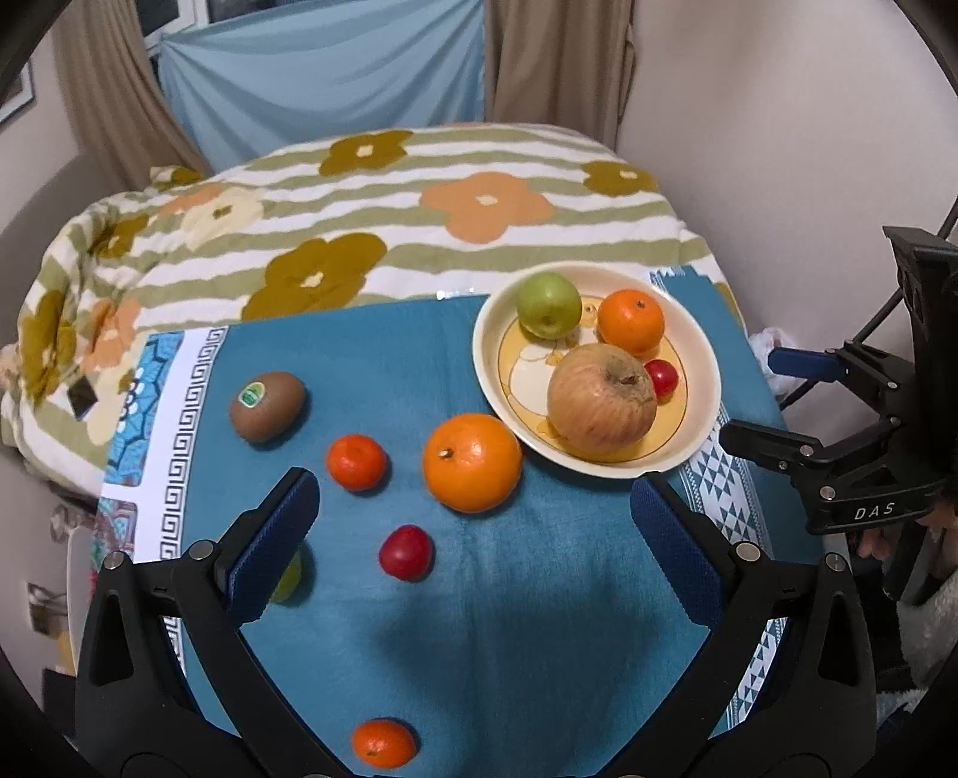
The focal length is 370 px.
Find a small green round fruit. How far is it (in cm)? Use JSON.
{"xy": [550, 301], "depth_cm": 27.0}
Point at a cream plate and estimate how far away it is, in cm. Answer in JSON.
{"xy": [514, 363], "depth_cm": 28.8}
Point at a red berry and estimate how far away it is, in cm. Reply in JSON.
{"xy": [404, 555], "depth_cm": 19.0}
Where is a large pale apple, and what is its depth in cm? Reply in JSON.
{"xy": [600, 398], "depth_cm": 20.0}
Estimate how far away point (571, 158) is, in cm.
91.2
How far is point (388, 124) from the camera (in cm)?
121.7
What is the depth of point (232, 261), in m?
0.671
